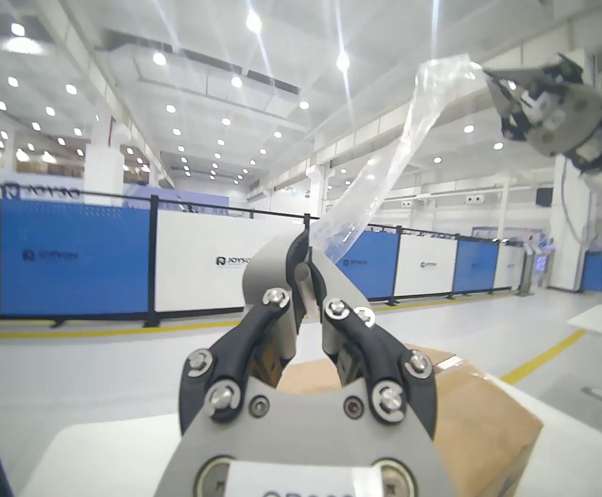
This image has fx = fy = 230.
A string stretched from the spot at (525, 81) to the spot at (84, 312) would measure 2.67 m.
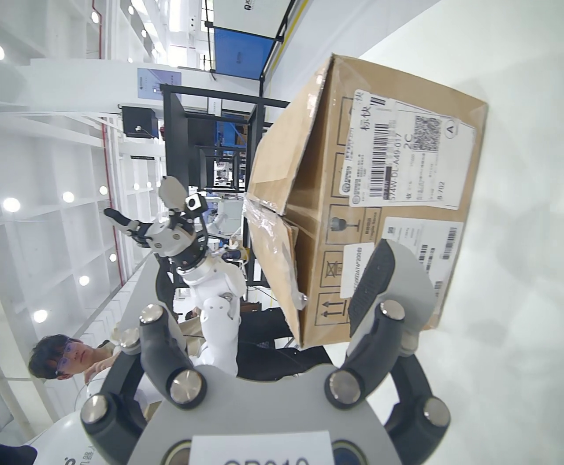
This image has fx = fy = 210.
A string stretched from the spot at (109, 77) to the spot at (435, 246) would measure 4.55 m.
